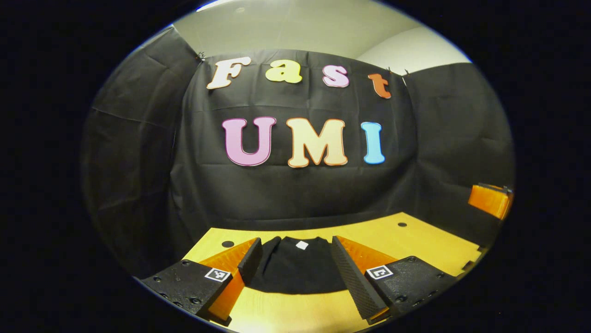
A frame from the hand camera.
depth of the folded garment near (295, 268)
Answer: 33.1 cm
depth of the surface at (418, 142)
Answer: 74.0 cm
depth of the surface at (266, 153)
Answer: 73.0 cm
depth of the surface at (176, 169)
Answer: 64.8 cm
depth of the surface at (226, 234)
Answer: 51.2 cm
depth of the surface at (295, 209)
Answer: 76.4 cm
